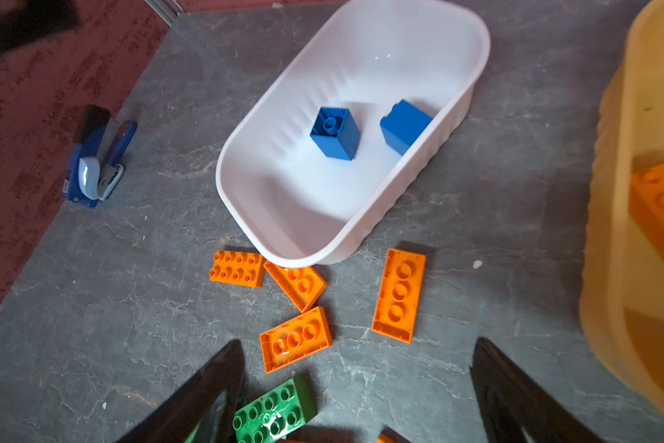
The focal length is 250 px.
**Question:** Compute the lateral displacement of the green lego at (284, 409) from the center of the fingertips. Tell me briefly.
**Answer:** Maybe 2.1 in left.

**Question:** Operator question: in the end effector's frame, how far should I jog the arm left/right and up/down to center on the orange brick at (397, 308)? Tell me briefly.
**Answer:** Move the gripper 1.5 in right and 2.8 in down.

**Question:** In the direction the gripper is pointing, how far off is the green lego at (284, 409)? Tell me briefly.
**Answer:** The green lego at (284, 409): 2.1 in.

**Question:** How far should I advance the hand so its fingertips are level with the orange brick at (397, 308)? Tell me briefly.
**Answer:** 3.5 in in the pointing direction.

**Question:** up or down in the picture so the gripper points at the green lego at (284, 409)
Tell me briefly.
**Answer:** Looks like down.

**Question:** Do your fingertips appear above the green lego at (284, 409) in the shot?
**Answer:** Yes.

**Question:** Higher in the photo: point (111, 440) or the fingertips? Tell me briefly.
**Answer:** The fingertips are higher in the photo.

